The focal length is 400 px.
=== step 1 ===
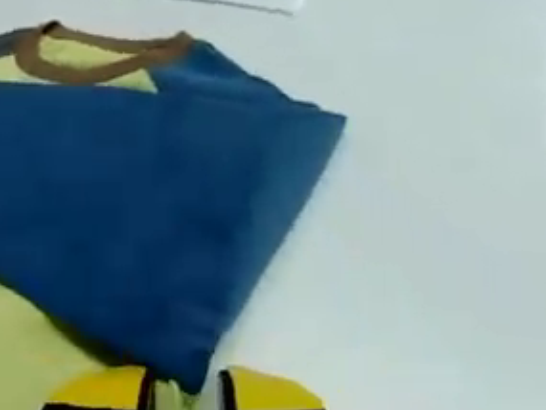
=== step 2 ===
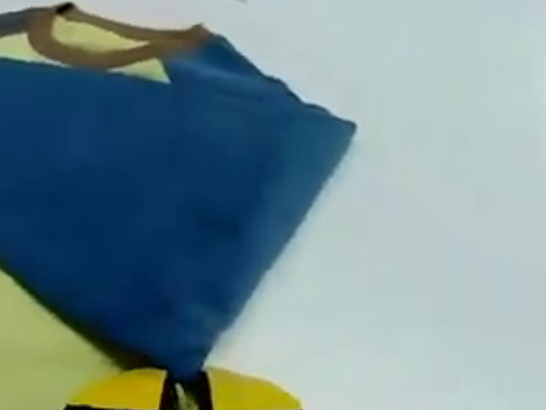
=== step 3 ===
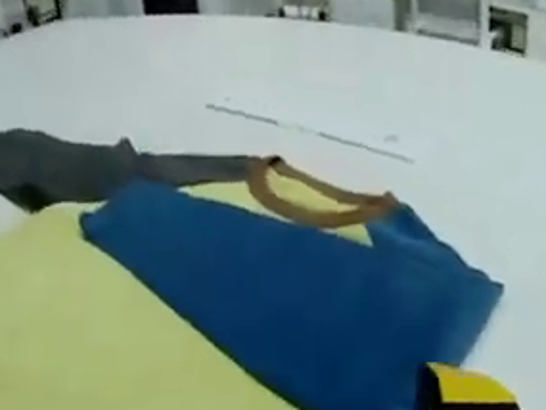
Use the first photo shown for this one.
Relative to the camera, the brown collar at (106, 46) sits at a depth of 243 mm.
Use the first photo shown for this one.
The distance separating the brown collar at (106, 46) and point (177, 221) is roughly 164 mm.
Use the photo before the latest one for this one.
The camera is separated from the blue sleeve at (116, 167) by 160 mm.
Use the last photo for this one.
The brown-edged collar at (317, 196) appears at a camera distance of 344 mm.
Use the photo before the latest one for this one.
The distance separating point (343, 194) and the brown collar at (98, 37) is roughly 186 mm.
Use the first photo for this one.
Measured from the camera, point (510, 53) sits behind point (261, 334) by 172 mm.
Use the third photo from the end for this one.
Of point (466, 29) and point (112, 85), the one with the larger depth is point (466, 29).
